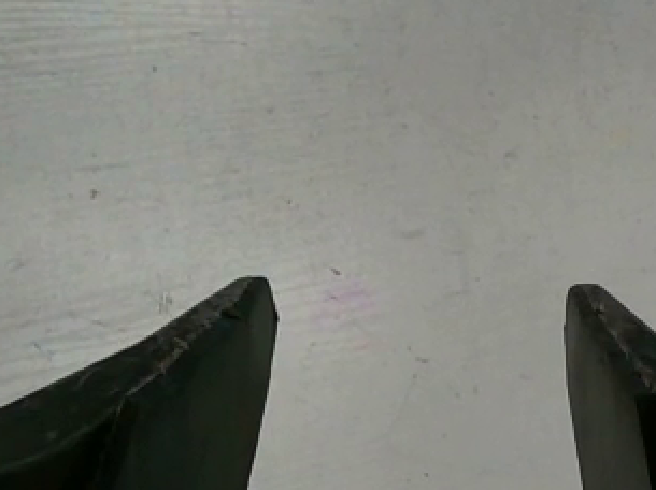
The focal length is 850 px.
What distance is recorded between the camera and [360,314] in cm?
33.8

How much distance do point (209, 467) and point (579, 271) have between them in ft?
0.995

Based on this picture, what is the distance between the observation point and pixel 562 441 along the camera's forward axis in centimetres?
39.6

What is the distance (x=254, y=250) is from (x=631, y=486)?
0.232 metres

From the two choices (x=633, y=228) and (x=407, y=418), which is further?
(x=633, y=228)

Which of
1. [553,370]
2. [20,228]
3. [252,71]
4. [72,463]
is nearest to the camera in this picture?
[72,463]

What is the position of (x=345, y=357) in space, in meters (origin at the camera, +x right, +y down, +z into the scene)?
(0.008, 0.044, 0.337)

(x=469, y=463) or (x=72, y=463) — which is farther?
(x=469, y=463)

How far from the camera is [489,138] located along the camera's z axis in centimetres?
35.4

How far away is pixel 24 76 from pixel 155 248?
69 mm

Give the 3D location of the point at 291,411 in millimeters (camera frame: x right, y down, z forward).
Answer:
(-13, 63, 330)

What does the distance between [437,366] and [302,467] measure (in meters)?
0.070

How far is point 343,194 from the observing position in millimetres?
327

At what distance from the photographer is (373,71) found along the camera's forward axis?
32.6cm

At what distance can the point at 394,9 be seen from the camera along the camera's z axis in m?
0.326

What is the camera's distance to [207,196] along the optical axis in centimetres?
30.4

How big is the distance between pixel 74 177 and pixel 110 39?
46 mm

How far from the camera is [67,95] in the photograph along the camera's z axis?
0.279m

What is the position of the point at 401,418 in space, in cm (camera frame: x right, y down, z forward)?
(3.1, 7.2, 35.3)

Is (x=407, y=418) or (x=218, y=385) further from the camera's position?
(x=407, y=418)

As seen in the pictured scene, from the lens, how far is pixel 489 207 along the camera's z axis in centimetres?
35.9

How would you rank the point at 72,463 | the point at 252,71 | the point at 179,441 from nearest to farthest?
1. the point at 72,463
2. the point at 179,441
3. the point at 252,71

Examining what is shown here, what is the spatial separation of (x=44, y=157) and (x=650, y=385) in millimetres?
229
